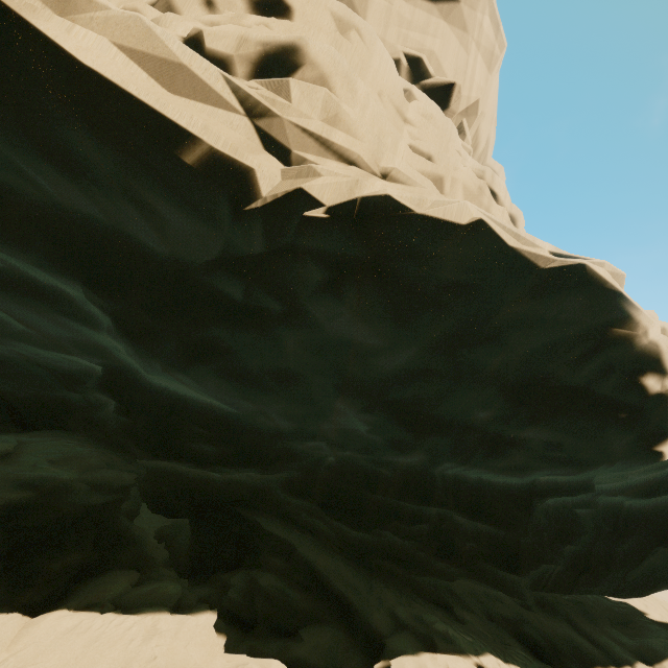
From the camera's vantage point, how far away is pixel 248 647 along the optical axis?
326 inches

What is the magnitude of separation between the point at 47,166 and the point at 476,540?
39.5 ft

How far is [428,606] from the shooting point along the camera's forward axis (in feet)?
37.3

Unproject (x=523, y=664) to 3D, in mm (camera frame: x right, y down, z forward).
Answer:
(5184, 9041, 9141)

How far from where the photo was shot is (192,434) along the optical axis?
8.77 meters

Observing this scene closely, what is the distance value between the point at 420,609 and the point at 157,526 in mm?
29842

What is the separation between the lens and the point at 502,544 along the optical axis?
9.40m

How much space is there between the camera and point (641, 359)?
5891 mm

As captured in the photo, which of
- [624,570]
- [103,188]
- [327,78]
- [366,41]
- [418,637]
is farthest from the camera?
[624,570]

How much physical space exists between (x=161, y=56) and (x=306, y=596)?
12443mm

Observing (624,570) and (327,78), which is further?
(624,570)

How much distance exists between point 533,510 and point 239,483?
33.1 ft

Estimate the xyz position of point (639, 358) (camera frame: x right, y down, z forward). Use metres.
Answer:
(5.38, 0.43, 5.88)

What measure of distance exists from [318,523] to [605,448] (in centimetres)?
1017

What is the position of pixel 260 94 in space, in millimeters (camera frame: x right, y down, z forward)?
(-1064, -3463, 4828)

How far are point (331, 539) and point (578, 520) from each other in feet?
27.2

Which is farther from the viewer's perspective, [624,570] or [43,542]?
[624,570]

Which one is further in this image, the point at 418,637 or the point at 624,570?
the point at 624,570

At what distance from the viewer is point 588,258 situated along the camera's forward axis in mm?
4965

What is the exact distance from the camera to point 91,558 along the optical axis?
6578 mm

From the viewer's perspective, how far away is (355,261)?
446 centimetres

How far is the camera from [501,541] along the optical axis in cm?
940

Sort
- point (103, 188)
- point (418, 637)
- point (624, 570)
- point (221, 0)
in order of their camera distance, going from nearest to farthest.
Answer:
point (103, 188)
point (221, 0)
point (418, 637)
point (624, 570)
